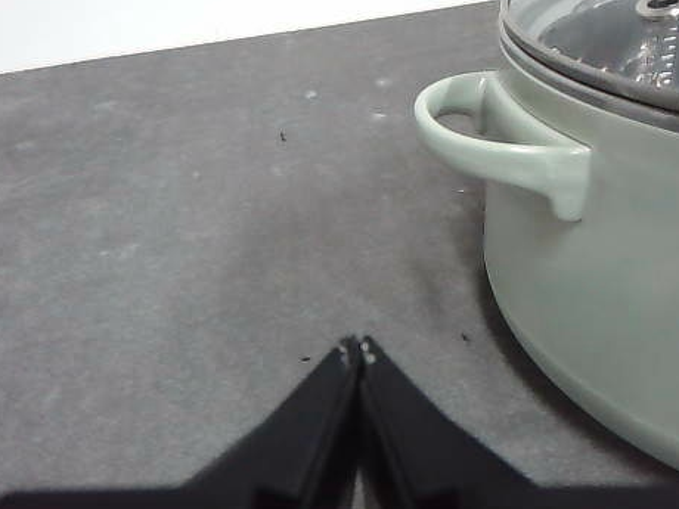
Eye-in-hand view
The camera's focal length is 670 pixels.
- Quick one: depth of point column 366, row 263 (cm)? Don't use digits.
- thirty-six centimetres
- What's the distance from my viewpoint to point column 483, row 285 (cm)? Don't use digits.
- thirty-three centimetres
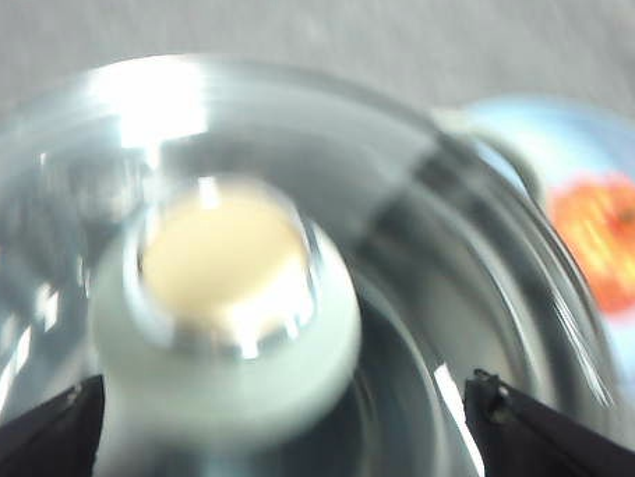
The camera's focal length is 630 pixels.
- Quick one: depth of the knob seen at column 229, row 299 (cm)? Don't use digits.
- fourteen centimetres
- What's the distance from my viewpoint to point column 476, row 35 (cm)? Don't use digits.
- forty-eight centimetres
